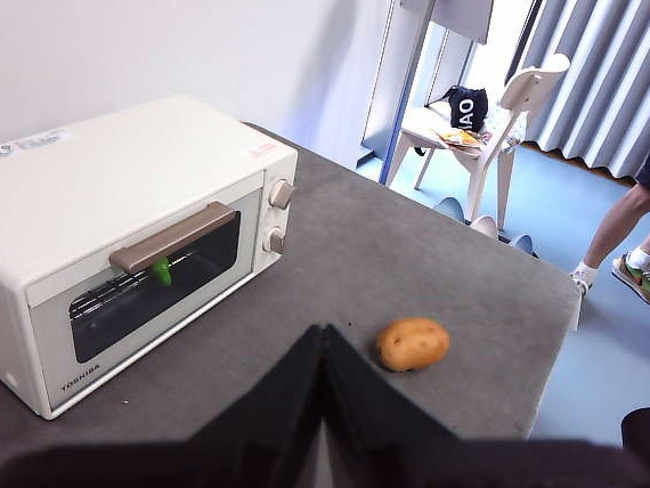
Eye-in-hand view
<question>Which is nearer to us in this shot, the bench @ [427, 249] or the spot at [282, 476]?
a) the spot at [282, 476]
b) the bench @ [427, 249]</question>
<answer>a</answer>
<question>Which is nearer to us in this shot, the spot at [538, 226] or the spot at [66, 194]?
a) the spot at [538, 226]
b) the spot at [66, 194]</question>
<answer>b</answer>
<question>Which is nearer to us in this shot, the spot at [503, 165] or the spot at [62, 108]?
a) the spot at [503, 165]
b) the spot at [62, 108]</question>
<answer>b</answer>
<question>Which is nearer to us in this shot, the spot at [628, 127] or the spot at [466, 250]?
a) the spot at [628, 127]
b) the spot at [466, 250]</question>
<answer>b</answer>
